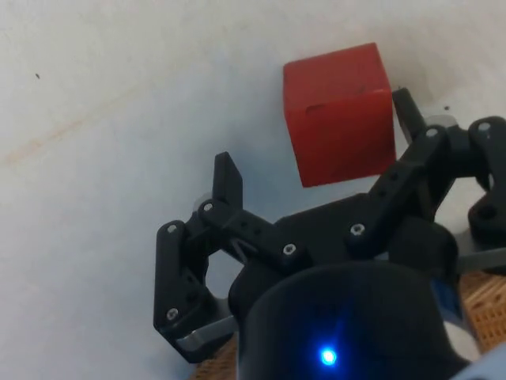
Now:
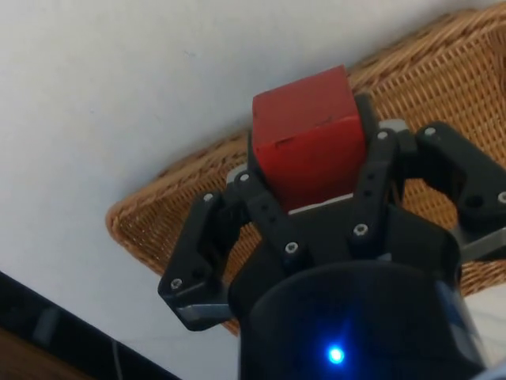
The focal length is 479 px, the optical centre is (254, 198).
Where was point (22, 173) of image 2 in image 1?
[62, 349]
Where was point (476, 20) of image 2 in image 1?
out of view
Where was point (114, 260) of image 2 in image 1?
out of view
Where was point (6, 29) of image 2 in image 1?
[49, 234]
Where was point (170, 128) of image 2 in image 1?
hidden
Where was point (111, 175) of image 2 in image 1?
[155, 348]
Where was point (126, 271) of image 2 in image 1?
out of view
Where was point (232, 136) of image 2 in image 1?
hidden
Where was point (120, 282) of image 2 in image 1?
out of view
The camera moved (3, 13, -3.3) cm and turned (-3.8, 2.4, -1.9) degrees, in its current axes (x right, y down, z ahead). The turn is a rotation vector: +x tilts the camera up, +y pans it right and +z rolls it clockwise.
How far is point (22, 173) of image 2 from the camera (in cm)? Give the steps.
In image 1: (62, 349)
Lens distortion: small
Without the rotation = (62, 349) rotated by (3.8, -2.4, 1.9) degrees = (38, 310)
Disparity in y = 310 − 173 = 137 px
Pixels from centre = 310 − 198 = 112 px
Depth = (focal length × move down − pixels from centre × move ahead) ÷ disparity = (479 × 13 − 112 × (-3.3)) ÷ 137 = (6227 − (-369.6)) ÷ 137 = 6596.6 ÷ 137 = 48.2 cm
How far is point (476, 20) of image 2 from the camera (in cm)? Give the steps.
In image 1: out of view, so can't triangulate
Depth by eye ≈ 30.9 cm
